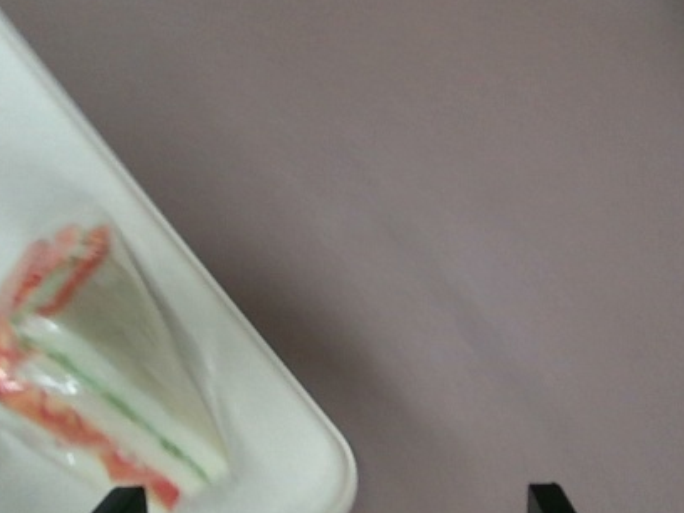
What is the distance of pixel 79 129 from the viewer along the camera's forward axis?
0.34 m

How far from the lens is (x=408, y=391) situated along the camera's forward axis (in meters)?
0.34

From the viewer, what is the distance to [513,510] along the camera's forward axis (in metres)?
0.34

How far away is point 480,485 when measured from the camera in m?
0.34

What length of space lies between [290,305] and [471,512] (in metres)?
0.15

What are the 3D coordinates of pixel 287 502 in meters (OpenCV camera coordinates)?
(-0.028, 0.129, 0.338)

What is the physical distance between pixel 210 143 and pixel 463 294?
0.15 meters

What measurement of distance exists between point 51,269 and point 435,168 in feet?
0.63

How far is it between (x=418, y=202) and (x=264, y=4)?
131 millimetres

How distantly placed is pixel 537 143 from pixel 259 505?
243 millimetres

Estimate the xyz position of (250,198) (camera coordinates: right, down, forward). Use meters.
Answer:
(-0.047, -0.030, 0.341)

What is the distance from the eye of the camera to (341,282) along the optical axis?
34.3cm

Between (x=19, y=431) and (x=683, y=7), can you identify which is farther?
(x=683, y=7)

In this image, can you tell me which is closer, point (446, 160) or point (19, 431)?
point (19, 431)

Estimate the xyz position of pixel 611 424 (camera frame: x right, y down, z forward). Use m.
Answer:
(0.150, 0.094, 0.347)

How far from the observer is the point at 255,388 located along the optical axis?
33.8 cm

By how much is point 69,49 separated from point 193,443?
0.21 metres

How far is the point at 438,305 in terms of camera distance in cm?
34.5

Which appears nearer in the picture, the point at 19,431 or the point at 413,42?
the point at 19,431

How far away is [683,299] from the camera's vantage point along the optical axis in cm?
34.9

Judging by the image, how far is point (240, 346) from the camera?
1.110ft
